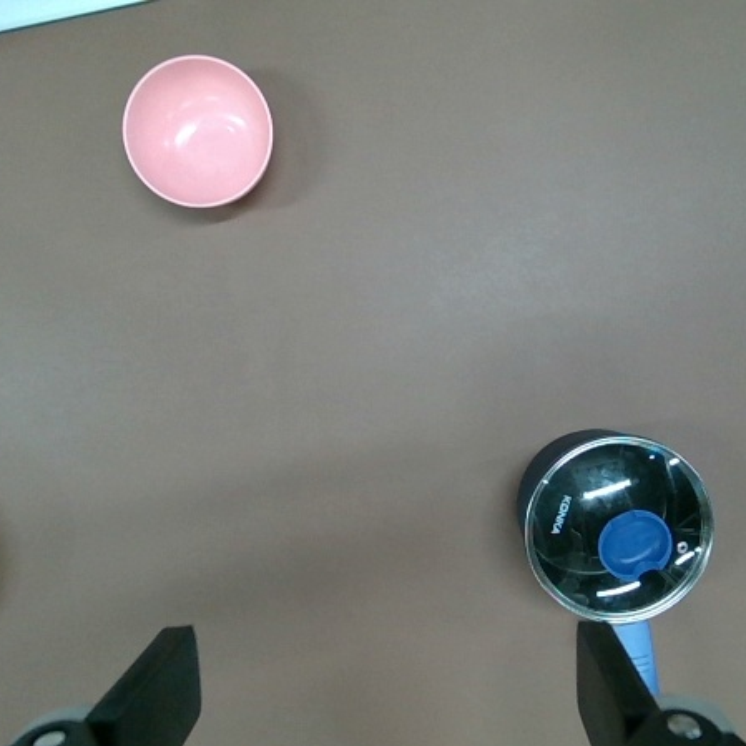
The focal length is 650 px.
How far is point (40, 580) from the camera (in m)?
0.667
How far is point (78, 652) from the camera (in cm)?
67.3
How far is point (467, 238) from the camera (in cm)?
64.1
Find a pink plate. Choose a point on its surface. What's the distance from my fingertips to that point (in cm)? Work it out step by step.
Where the fingertips would meet: pixel (388, 635), depth ≈ 16.4 cm
Pink plate: pixel (196, 115), depth ≈ 61.5 cm
Forward = object depth - fingertip depth = 61.5 - 16.4 = 45.1 cm
Right of the fingertips ≈ -21.5 cm
Down from the fingertips ≈ -33.5 cm
Distance = √(forward² + right² + down²) = √(45.1² + (-21.5)² + (-33.5)²) = 60.2 cm
